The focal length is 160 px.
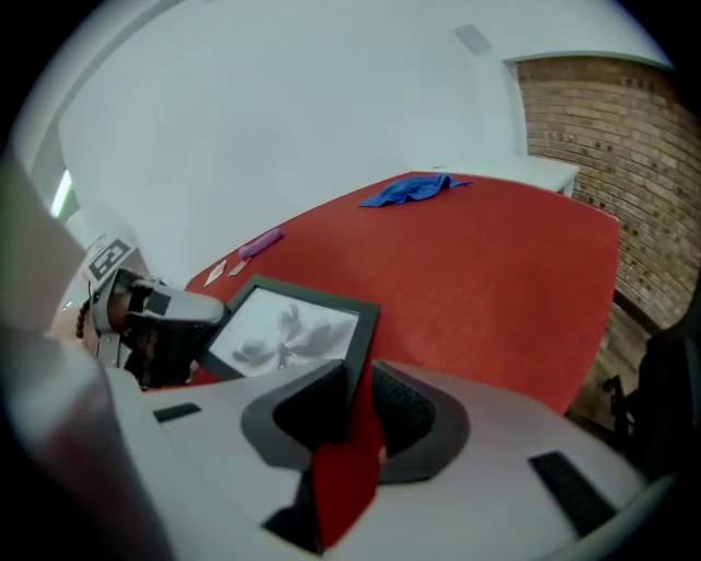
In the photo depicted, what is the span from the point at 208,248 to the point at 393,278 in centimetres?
81.0

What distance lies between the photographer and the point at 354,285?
202mm

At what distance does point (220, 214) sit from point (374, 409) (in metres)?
0.804

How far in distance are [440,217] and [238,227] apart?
734mm

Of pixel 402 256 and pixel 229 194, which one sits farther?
pixel 229 194

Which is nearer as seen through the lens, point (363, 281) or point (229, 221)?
point (363, 281)

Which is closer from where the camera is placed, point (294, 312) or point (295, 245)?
point (294, 312)

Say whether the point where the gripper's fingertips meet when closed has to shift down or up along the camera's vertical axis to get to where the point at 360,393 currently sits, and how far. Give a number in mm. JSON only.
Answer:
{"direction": "down", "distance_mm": 39}

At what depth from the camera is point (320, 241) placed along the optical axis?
349mm

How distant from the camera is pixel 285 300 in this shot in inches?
6.05

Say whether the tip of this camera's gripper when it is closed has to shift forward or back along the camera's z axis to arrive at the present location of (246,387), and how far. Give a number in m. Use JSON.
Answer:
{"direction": "back", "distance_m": 0.045}

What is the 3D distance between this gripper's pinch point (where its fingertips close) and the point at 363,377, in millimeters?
32

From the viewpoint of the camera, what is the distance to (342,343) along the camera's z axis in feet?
0.430

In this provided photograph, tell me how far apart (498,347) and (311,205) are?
2.422ft

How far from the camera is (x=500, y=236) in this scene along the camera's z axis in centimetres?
17.8

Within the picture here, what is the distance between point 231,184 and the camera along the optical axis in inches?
20.11

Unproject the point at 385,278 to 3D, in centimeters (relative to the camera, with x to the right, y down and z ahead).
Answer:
(3.7, 0.0, 19.3)

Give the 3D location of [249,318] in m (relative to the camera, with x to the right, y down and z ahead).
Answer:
(-0.104, 0.039, 0.146)

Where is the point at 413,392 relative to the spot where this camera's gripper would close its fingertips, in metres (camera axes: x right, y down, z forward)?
(0.035, 0.001, -0.039)

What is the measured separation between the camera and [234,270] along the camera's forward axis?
0.420 meters

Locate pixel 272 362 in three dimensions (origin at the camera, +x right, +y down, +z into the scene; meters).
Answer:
(-0.071, 0.072, 0.127)

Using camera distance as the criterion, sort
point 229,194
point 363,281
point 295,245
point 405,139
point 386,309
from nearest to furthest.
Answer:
point 386,309 → point 363,281 → point 295,245 → point 229,194 → point 405,139

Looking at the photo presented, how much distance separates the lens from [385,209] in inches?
14.79

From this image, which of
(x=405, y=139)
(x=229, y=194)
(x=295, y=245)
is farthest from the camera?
(x=405, y=139)

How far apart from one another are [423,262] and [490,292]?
0.083m

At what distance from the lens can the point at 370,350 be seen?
5.19 inches

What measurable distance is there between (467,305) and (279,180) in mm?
724
